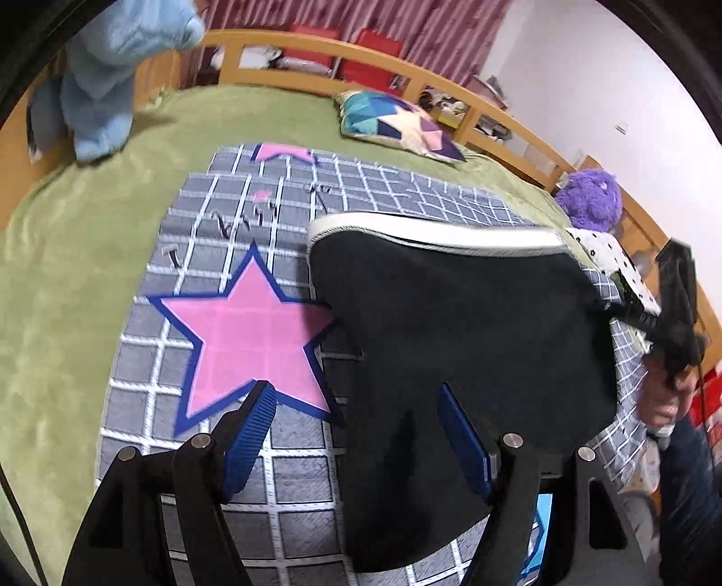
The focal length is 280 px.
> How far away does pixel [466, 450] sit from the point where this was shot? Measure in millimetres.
77 millimetres.
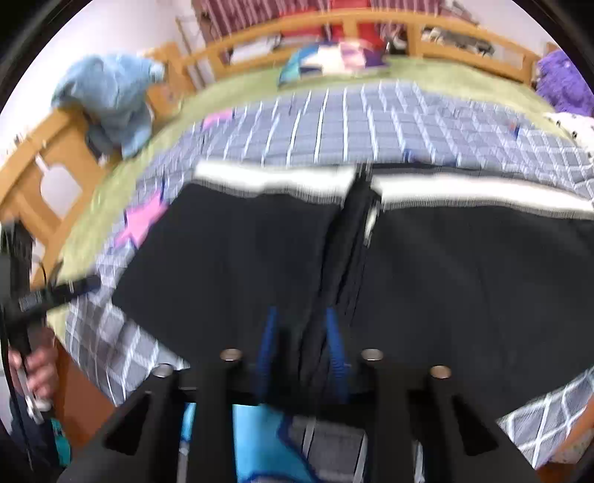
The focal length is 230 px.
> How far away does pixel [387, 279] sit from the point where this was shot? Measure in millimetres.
173 millimetres.
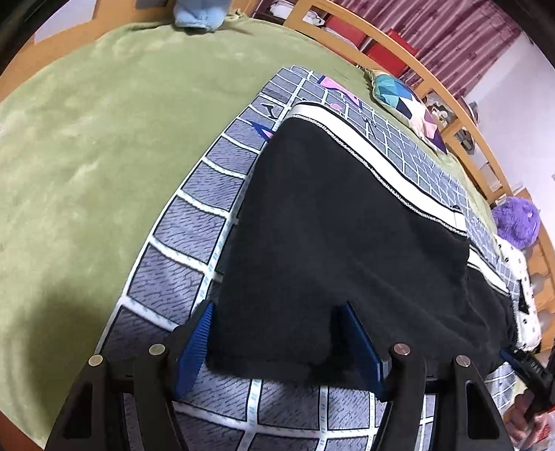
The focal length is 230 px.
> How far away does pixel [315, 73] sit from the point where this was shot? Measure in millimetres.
429 millimetres.
